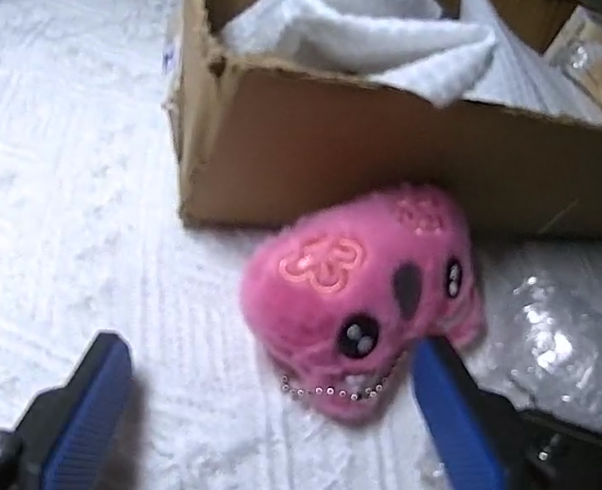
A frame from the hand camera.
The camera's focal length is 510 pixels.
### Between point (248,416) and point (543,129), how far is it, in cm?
11.5 cm

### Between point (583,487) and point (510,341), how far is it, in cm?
6.4 cm

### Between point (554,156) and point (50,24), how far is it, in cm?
22.4 cm

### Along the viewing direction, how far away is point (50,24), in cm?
20.7 cm

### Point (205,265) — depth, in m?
0.153 m

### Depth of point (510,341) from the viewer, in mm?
129 mm

